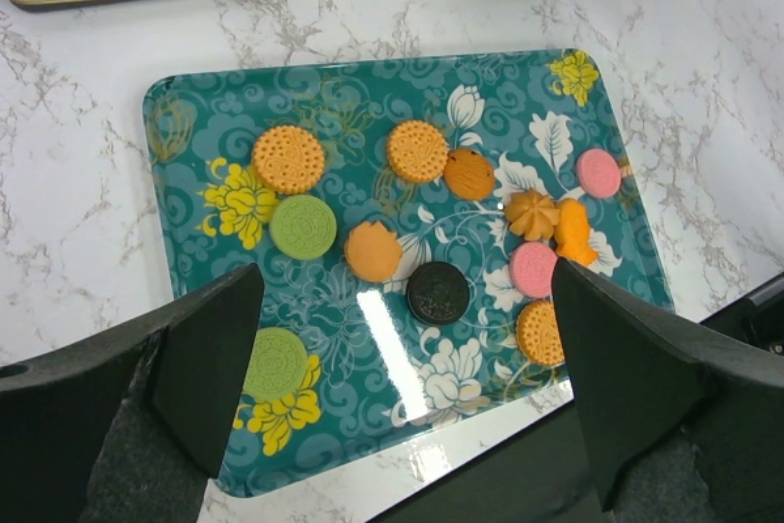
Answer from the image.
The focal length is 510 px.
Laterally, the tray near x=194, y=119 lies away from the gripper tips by 142 mm left.
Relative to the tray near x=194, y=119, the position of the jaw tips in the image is lower.
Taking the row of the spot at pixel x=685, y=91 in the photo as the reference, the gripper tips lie below it.
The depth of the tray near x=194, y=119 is 341 mm.
